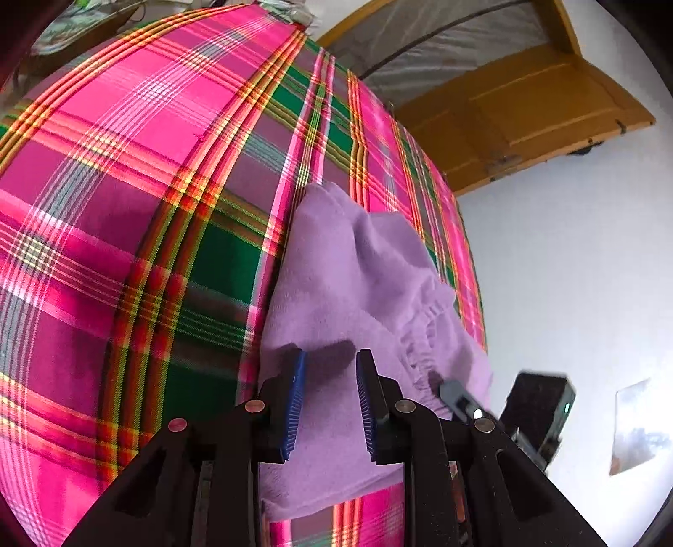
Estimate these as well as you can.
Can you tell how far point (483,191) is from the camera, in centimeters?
116.5 cm, roughly.
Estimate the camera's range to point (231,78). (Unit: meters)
Roughly 0.165 m from the viewpoint.
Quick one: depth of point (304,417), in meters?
Around 0.122 m.
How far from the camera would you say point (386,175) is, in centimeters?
Somewhere near 32.1 cm.
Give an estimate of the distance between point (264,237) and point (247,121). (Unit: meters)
Just about 0.107 m.
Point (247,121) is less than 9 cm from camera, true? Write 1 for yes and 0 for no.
0
